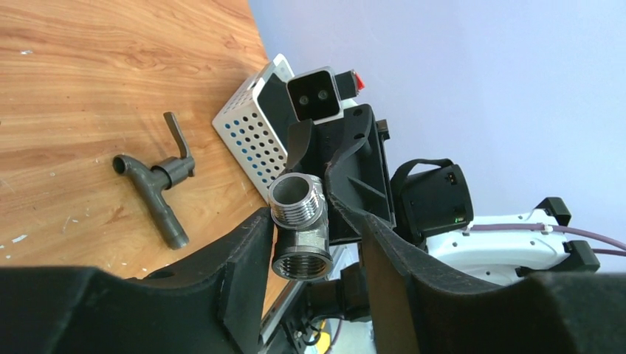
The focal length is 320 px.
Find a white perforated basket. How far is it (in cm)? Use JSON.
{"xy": [242, 125], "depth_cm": 44.9}
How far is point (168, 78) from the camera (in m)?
0.40
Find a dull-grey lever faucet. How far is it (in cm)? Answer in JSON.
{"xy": [153, 180], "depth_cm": 31.0}
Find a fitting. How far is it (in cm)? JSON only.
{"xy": [303, 259], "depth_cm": 13.1}
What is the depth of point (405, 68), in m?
0.73
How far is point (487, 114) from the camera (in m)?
0.71
